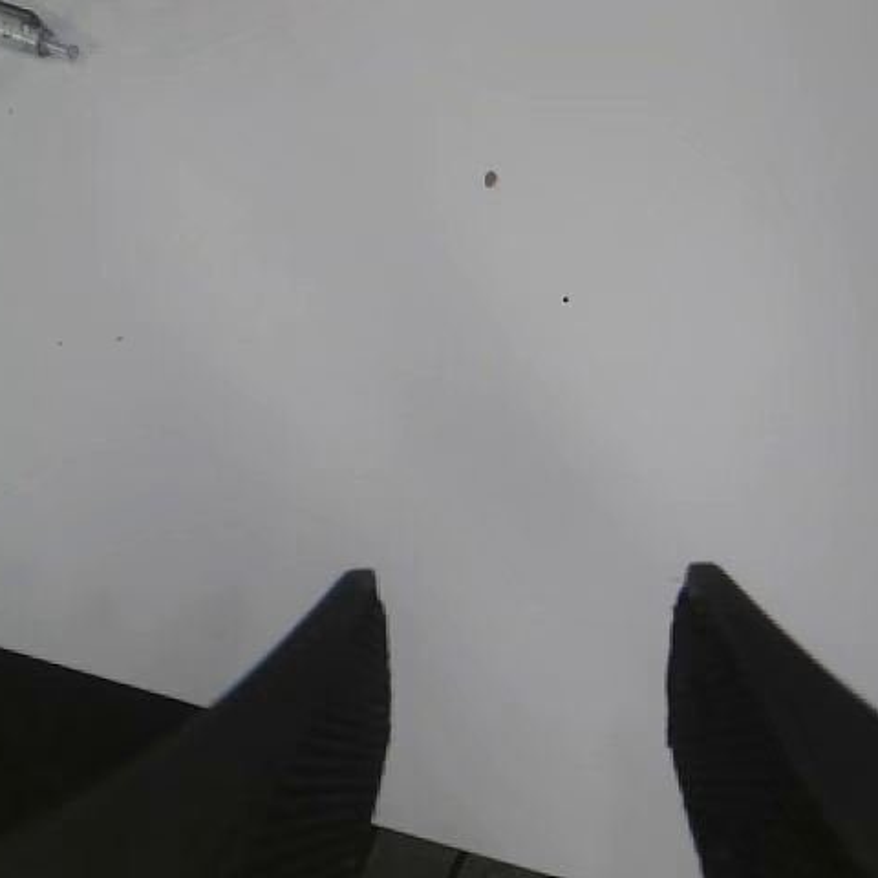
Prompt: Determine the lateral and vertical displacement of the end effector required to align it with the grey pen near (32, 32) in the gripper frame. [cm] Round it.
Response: Left 18 centimeters, up 6 centimeters

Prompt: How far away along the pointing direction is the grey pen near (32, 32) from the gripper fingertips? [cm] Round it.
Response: 28 centimeters

